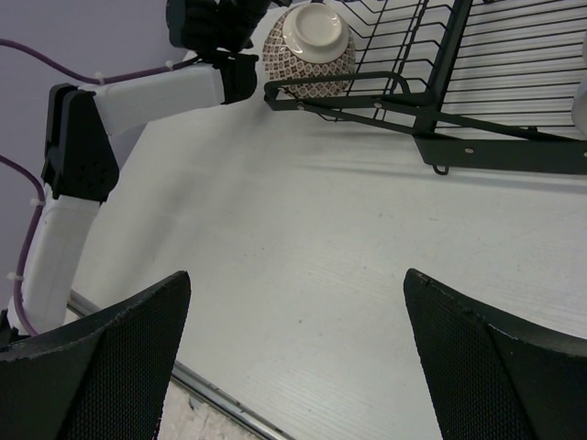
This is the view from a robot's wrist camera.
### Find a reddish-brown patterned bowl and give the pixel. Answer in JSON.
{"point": [307, 41]}

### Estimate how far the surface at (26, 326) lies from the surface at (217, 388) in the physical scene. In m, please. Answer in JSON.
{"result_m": 0.261}

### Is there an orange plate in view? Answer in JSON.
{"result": false}

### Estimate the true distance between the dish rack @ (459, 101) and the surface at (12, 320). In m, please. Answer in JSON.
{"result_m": 0.642}

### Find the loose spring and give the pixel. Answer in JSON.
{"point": null}

